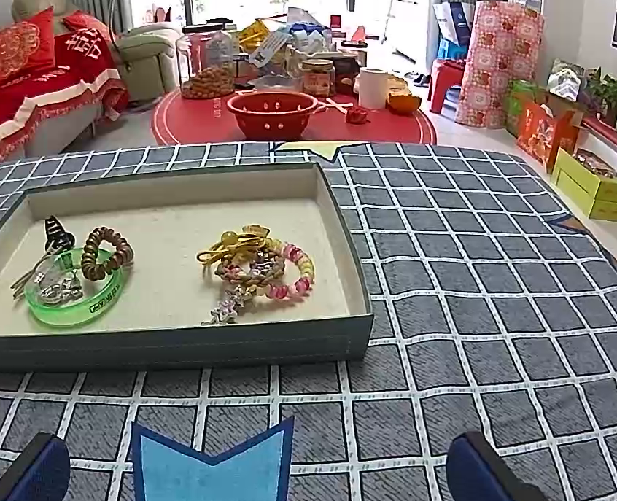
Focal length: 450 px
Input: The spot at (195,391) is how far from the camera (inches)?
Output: 9.2 in
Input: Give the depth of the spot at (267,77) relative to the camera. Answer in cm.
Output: 120.9 cm
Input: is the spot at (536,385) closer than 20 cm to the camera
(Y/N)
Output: N
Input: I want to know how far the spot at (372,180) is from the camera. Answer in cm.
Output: 46.5 cm
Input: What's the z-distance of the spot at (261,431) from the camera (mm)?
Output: 216 mm
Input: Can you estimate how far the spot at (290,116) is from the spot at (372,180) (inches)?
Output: 15.9 in
